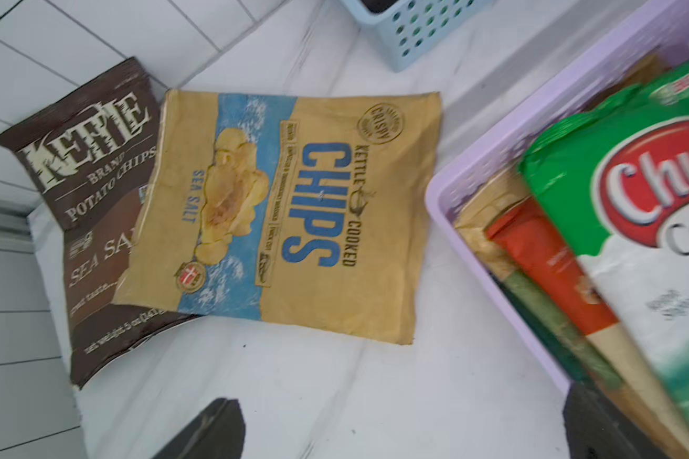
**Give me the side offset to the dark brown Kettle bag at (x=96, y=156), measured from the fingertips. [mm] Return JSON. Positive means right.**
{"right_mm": -320}

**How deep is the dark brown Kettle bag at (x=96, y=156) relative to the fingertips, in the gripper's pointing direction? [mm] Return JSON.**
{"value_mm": 314}

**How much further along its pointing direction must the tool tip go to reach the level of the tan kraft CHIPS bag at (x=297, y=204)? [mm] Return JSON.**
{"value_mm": 228}

